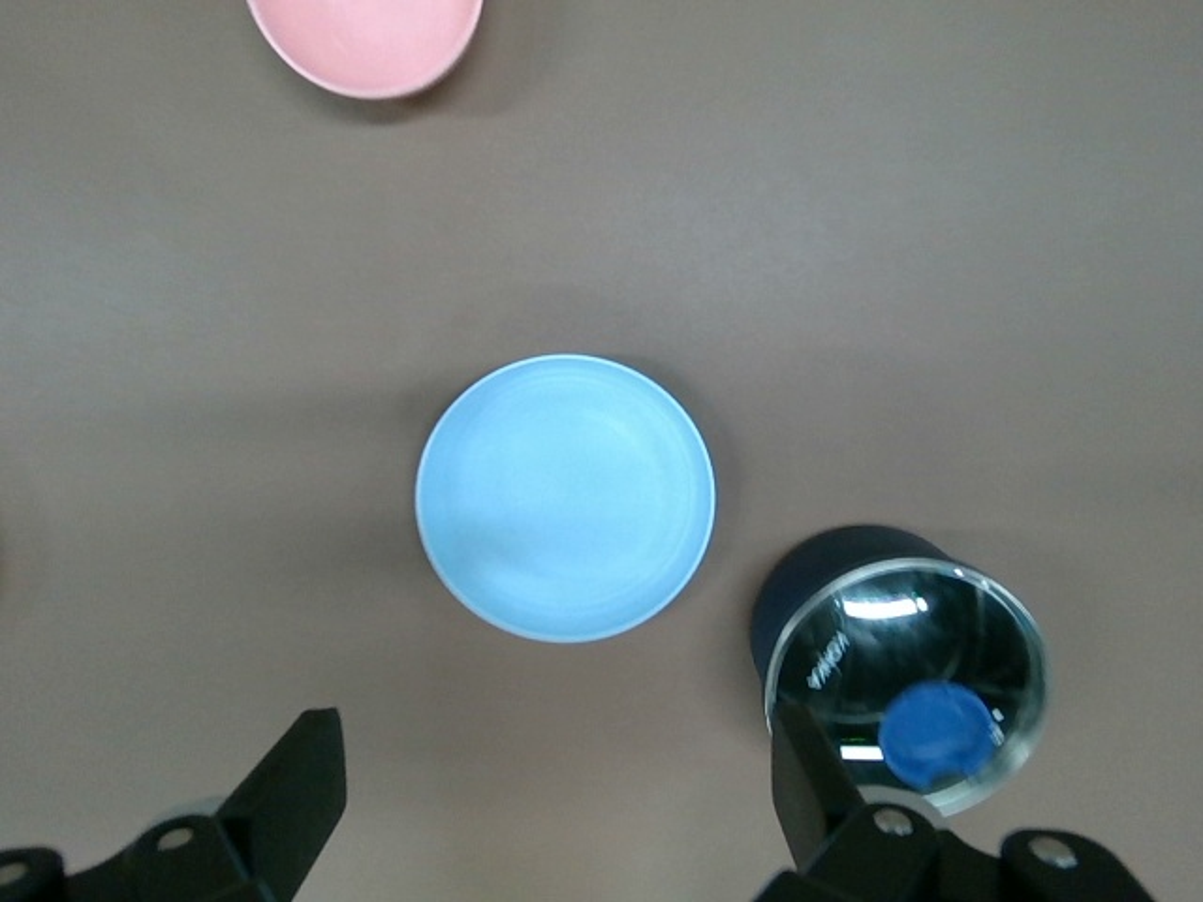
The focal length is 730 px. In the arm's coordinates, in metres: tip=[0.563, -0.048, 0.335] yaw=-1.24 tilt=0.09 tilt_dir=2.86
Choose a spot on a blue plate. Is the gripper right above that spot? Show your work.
Blue plate: at (566, 478)
Spot straight below the gripper: (609, 448)
Gap right in the picture ≈ -0.030 m
Gap up in the picture ≈ -0.020 m
Picture right, in the arm's axes = (cos(yaw), sin(yaw)) = (cos(-1.24), sin(-1.24)) = (0.325, -0.946)
Picture up, in the arm's axes = (-sin(yaw), cos(yaw)) = (0.946, 0.325)
Move = gap right * picture right + gap up * picture up = -0.030 * (0.325, -0.946) + (-0.020) * (0.946, 0.325) = (-0.029, 0.022) m
Target = tip + move = (0.563, -0.048) + (-0.029, 0.022) = (0.534, -0.026) m
Length of the move = sqrt((-0.029)^2 + 0.022^2) = 0.036 m
Lined up (within 0.02 m)? 0.036 >= 0.02, so no
